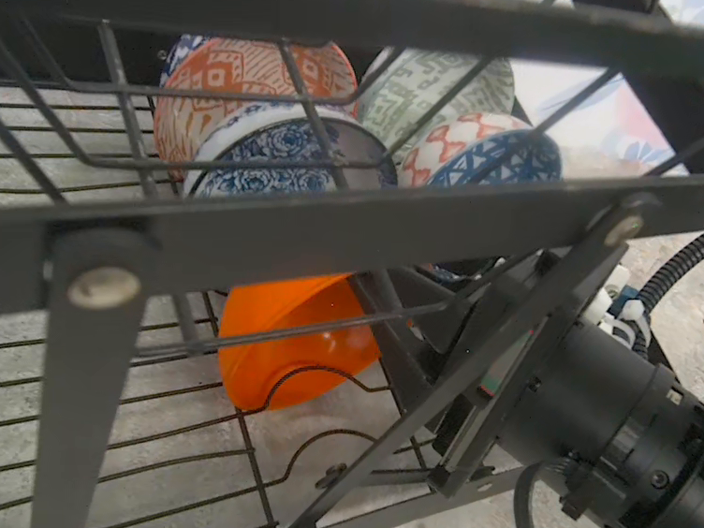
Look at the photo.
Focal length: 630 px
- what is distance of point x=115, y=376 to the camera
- 9.6 cm.
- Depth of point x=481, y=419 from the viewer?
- 21.7 cm.
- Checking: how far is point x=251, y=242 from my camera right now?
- 8.8 cm.
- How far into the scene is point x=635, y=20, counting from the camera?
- 8.7 cm.
